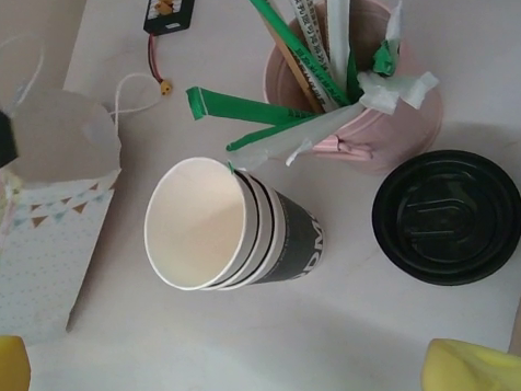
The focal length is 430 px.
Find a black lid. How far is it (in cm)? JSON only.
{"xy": [447, 209], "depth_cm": 29.7}
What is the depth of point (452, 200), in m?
0.30
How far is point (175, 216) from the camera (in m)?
0.32
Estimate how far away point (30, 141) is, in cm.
41.5
